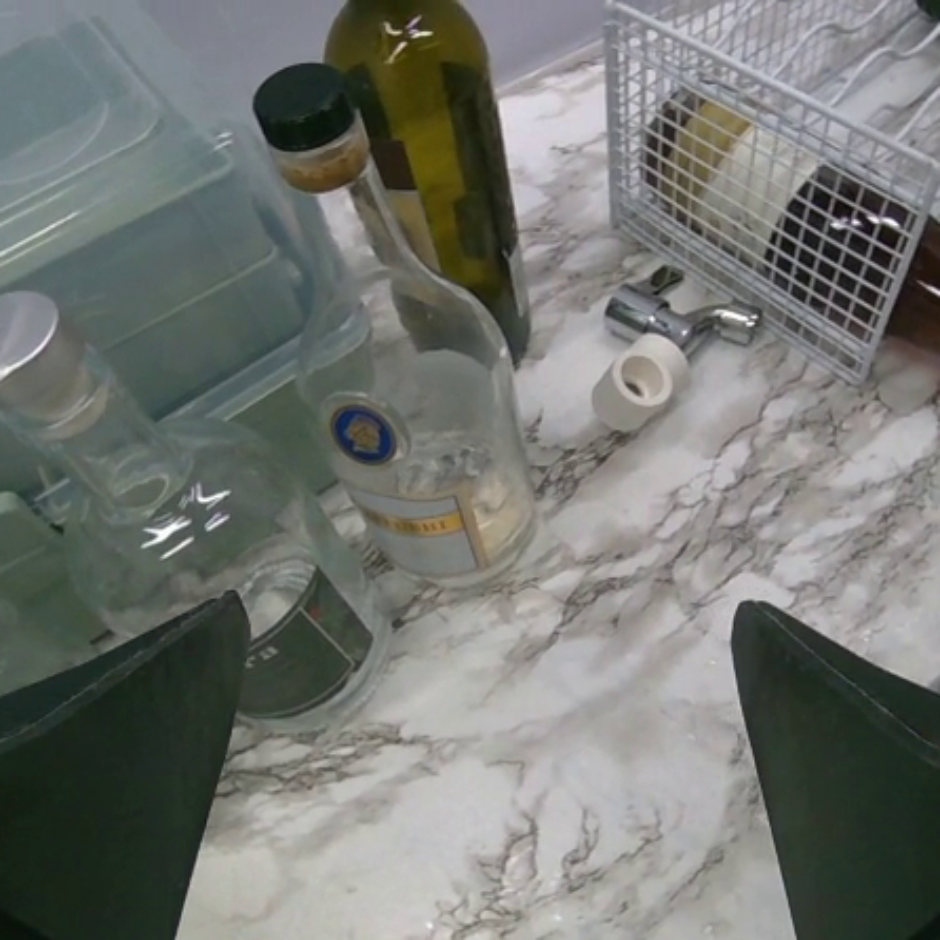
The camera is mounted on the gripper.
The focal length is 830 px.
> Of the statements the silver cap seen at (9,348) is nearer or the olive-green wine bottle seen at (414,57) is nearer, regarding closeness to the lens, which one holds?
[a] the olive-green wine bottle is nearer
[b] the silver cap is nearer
[b]
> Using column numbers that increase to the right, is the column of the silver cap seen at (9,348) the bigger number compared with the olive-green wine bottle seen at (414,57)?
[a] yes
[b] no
[b]
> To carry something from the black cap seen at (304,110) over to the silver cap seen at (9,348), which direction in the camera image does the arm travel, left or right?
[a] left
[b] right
[a]
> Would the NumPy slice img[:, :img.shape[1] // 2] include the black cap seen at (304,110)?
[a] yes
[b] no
[a]
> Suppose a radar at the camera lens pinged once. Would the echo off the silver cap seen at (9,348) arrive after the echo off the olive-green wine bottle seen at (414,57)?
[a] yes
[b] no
[b]
